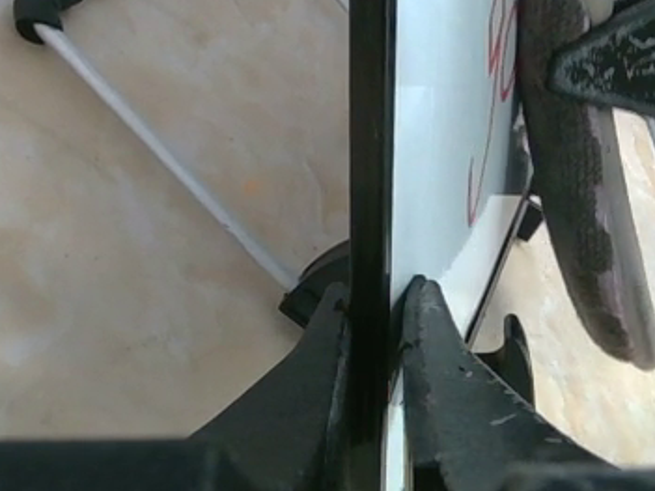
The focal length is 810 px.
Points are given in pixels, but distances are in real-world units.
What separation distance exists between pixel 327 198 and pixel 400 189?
0.465ft

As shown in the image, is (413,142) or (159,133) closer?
(413,142)

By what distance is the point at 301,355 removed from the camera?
0.362 feet

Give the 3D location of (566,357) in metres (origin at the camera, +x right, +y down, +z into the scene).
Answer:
(0.097, 0.045, 0.324)

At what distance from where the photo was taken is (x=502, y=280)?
31.7 cm

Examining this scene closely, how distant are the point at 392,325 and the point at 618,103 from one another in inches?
4.56

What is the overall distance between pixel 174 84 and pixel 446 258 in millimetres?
110

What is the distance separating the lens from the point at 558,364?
317 mm

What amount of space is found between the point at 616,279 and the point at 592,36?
0.067m

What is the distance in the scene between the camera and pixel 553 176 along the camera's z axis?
22.2cm

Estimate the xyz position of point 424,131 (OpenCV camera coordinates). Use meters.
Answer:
(0.016, -0.018, 0.128)

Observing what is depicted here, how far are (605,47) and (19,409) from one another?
6.28 inches

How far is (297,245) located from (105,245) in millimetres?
65

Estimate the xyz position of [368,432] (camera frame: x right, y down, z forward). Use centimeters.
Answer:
(0.7, 3.1, 13.8)

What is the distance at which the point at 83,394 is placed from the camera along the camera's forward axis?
6.69 inches

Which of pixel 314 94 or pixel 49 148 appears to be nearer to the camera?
pixel 49 148

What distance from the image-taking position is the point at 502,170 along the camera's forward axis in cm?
21.9

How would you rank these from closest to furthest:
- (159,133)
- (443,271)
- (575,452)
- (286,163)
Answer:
(575,452) → (443,271) → (159,133) → (286,163)

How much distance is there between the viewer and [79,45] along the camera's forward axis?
0.216m

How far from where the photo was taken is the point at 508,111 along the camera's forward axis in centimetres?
21.4

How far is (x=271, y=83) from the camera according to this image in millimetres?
270

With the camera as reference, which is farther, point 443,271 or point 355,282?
point 443,271

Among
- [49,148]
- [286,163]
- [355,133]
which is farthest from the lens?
[286,163]
